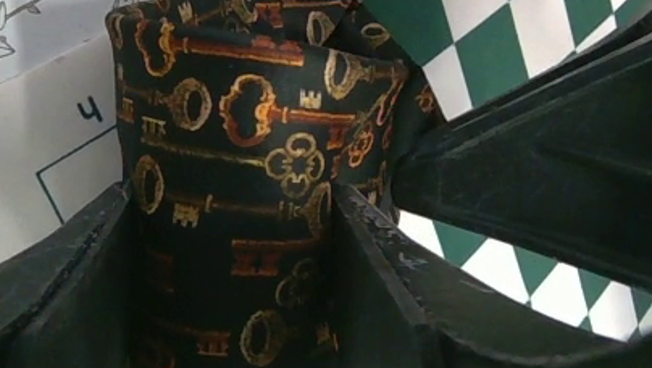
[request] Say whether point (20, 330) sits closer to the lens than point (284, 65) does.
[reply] yes
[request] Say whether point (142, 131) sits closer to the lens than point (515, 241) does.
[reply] yes
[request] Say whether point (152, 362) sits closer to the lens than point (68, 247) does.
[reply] no
